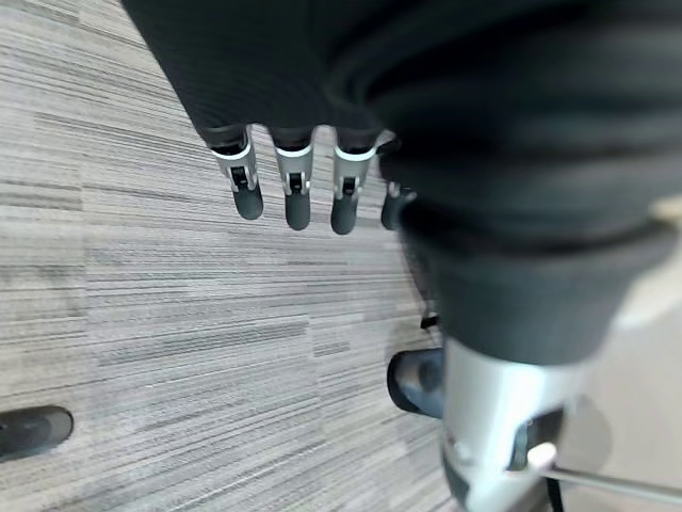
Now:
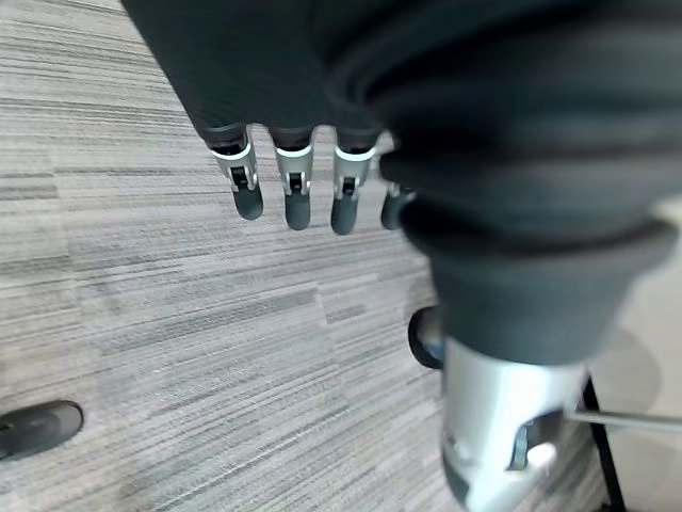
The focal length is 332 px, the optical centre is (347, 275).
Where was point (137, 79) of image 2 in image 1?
[170, 113]
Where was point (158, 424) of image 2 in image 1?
[143, 439]
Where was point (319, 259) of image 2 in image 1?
[313, 293]
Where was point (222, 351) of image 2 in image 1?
[213, 373]
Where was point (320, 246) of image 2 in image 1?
[315, 283]
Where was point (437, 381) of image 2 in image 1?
[410, 423]
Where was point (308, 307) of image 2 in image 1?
[298, 339]
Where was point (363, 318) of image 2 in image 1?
[348, 353]
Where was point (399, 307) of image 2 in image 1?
[380, 348]
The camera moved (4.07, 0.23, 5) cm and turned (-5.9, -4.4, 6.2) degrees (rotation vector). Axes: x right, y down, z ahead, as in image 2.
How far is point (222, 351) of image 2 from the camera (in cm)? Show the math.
Same point in image 1: (213, 373)
Lens distortion: small
Without the rotation = (213, 373) rotated by (5.9, 4.4, -6.2) degrees = (254, 347)
Parallax in x = 254 - 222 = 32 px
Pixels from centre = 254 - 347 = -93 px
Depth = (focal length * move right - pixels from centre * move ahead) / parallax = (332 * 4.07 - (-93) * 5) / 32 = (1351.24 - (-465)) / 32 = 1816.24 / 32 = 56.8 cm
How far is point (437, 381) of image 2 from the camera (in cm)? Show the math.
Same point in image 1: (410, 423)
Lens distortion: small
Without the rotation = (410, 423) rotated by (5.9, 4.4, -6.2) degrees = (447, 377)
Parallax in x = 447 - 437 = 10 px
Pixels from centre = 447 - 347 = 100 px
Depth = (focal length * move right - pixels from centre * move ahead) / parallax = (332 * 4.07 - 100 * 5) / 10 = (1351.24 - 500) / 10 = 851.24 / 10 = 85.1 cm
